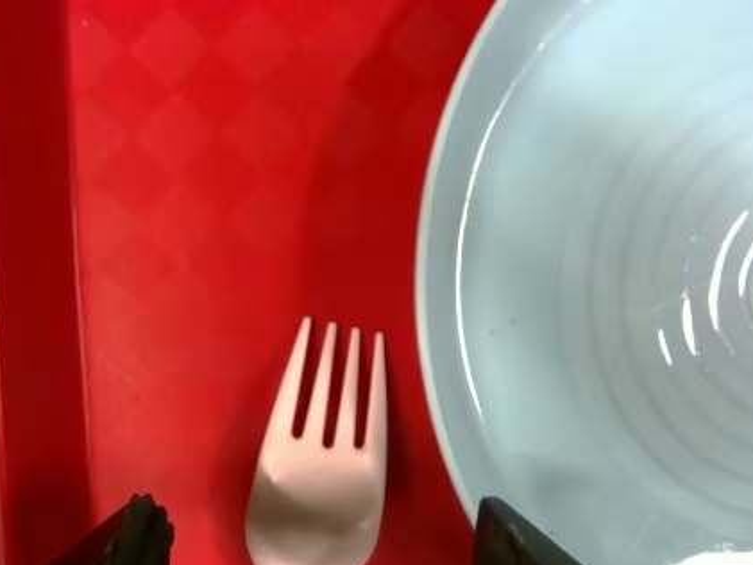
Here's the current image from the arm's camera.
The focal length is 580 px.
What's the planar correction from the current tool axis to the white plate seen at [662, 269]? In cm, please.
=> Move the gripper 7.4 cm to the right and 2.8 cm up.
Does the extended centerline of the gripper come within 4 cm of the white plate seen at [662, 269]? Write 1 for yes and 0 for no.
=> 0
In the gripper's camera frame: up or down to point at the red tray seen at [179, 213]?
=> Up from the camera's view.
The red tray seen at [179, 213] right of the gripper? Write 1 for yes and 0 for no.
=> 0
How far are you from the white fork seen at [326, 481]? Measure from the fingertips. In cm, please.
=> My estimate: 2.0 cm.
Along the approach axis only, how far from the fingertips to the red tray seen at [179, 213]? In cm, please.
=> I'd say 4.7 cm.
